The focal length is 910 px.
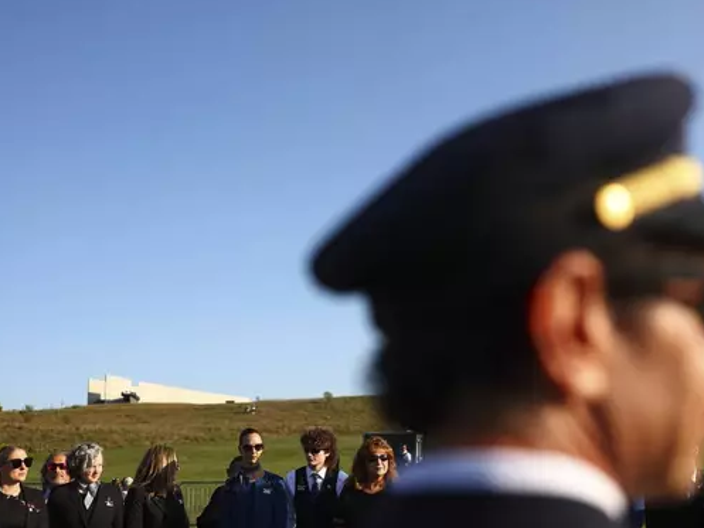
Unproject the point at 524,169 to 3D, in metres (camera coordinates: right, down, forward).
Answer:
(0.25, -0.14, 1.33)

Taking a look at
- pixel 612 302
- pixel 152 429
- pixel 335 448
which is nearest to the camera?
pixel 612 302

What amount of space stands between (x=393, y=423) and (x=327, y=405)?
77.8 m

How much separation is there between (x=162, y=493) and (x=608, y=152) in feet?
29.6

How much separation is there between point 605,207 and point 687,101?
29 cm

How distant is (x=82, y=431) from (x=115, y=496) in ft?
183

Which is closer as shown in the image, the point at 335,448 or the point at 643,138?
the point at 643,138

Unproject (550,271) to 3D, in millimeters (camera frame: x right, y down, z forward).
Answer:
(278, 10, 1268)

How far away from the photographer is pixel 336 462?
952 cm

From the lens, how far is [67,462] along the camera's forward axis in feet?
31.9

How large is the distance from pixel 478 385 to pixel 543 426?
0.11m

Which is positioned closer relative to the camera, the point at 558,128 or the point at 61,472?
the point at 558,128

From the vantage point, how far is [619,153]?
136 centimetres

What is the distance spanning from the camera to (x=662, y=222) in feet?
4.41

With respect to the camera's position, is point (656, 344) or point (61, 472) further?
point (61, 472)

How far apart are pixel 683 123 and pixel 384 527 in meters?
0.78

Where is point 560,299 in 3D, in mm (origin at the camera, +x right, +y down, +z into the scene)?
(288, 49, 1252)

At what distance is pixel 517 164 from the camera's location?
1.34 m

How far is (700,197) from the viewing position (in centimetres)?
141

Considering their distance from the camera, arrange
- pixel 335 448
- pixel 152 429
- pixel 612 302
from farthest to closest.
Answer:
pixel 152 429, pixel 335 448, pixel 612 302

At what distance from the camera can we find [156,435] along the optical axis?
2433 inches

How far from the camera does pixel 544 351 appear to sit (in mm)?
1256

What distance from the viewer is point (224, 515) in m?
9.54
